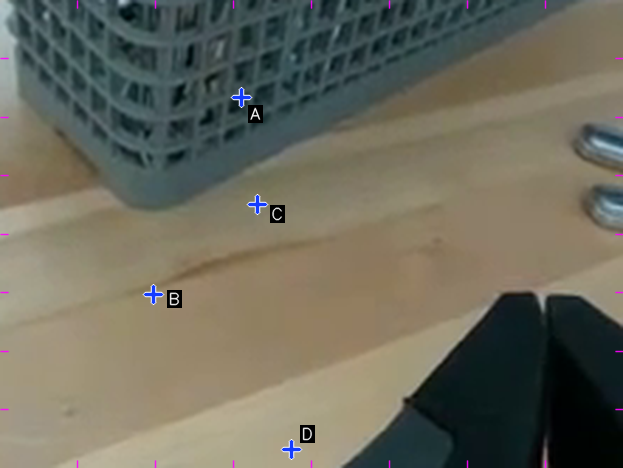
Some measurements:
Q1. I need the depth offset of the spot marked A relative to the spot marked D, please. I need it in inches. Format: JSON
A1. {"answer_in": 1.7}

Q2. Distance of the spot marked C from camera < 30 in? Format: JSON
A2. {"answer": true}

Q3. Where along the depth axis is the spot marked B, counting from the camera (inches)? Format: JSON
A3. {"answer_in": 11.9}

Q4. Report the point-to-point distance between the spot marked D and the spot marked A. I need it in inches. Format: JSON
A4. {"answer_in": 4.7}

